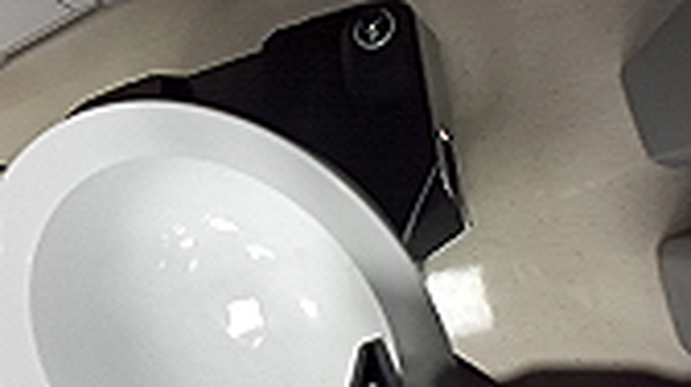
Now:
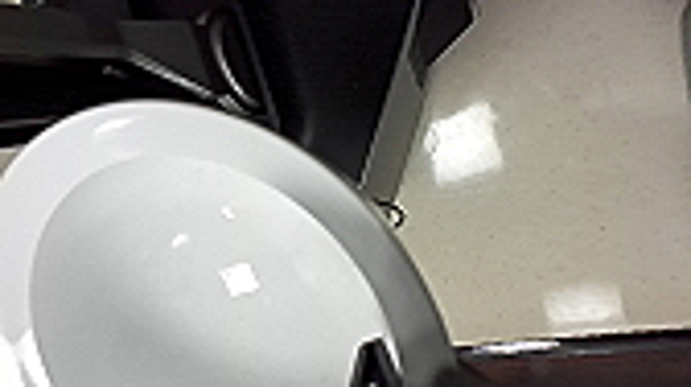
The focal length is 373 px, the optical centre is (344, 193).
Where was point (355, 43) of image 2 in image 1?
hidden
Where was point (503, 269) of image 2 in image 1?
out of view
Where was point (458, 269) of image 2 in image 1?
out of view
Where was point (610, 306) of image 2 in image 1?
out of view
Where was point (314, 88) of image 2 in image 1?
hidden
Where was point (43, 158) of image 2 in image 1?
moved
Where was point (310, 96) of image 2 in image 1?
hidden
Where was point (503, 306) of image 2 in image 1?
out of view
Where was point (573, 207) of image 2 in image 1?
out of view
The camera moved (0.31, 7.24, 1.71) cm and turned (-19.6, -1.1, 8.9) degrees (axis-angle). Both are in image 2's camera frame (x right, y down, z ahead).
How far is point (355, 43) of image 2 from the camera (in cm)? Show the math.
In image 1: hidden, so can't triangulate
Depth by eye: about 41.0 cm
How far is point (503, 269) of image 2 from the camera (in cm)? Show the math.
In image 1: out of view, so can't triangulate
Depth by eye: about 74.8 cm
